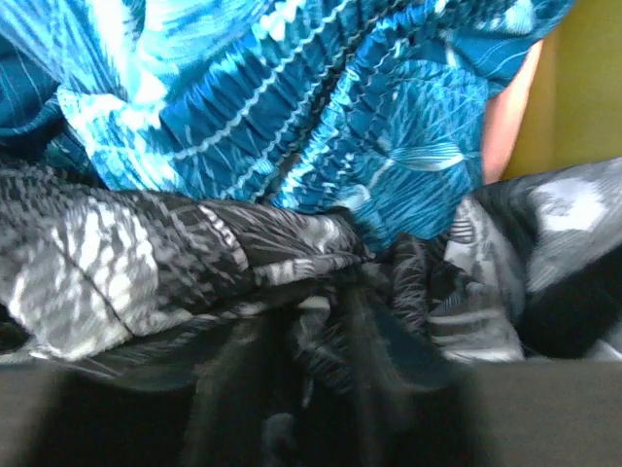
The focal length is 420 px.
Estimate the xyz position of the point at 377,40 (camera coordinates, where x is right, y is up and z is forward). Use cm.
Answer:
(1.8, 5.1, 11.2)

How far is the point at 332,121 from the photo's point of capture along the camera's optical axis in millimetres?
121

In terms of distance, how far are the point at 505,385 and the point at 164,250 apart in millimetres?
80

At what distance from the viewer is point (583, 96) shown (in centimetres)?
12.8

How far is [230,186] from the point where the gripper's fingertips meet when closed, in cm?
4.8

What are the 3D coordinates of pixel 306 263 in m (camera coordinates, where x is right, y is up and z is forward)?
(-0.001, -0.008, 0.115)

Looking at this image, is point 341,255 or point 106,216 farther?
point 341,255

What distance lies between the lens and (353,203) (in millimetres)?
133

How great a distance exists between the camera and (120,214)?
3.88 inches

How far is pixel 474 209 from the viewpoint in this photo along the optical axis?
0.447 ft

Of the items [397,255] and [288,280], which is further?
[397,255]

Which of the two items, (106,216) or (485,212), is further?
(485,212)

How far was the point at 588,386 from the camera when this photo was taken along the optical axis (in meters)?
0.03

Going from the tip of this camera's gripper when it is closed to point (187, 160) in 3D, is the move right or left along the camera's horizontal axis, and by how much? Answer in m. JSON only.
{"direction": "left", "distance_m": 0.037}

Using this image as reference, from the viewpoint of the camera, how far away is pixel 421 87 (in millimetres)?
125

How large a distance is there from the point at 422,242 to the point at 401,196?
17 millimetres

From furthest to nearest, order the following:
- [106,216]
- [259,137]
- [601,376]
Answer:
[259,137], [106,216], [601,376]

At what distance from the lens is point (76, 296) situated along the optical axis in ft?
0.29

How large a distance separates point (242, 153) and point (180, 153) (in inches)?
0.68

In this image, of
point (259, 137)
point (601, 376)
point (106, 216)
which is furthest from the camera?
point (259, 137)

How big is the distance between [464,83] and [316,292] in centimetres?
7.7

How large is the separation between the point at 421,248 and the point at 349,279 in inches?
1.04

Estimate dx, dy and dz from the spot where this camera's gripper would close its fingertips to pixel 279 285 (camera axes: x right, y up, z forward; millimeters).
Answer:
(-10, 7, -35)

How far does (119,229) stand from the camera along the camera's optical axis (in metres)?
0.10

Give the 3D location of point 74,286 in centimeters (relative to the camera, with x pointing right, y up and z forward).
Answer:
(-4.8, -1.1, 8.8)

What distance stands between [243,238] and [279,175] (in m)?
0.03
